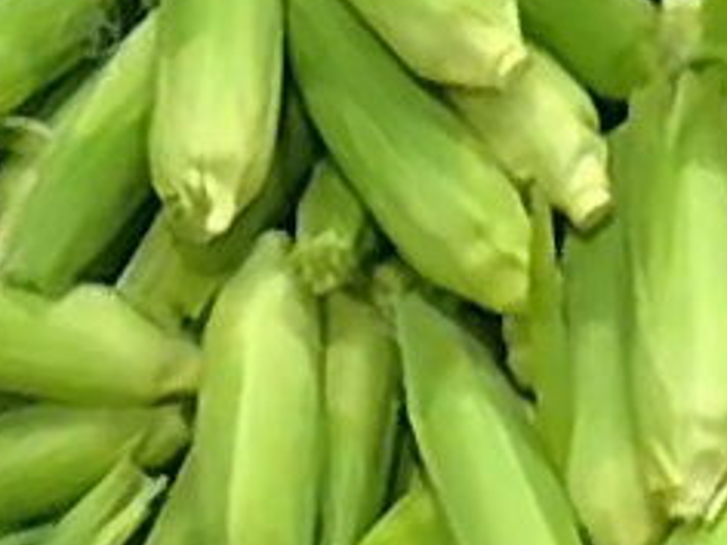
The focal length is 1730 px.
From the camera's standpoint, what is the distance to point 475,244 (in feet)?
2.67

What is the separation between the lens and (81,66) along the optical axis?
93.0 cm

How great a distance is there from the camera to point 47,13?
88.8 cm

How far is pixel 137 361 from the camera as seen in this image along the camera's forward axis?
0.86 meters

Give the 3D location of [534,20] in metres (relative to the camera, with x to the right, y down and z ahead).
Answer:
(0.090, -0.132, 0.907)

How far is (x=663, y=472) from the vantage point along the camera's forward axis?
2.453 feet

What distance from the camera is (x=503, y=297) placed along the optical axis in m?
0.80

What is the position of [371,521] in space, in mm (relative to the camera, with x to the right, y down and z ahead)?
(4, 122, 848)

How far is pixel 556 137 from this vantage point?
0.84 m

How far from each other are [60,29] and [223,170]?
139 millimetres

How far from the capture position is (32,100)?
0.92m

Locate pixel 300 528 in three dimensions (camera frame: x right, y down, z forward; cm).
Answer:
(-3.0, 12.2, 82.6)

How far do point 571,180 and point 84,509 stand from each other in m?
0.29

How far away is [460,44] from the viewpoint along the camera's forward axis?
0.82 meters
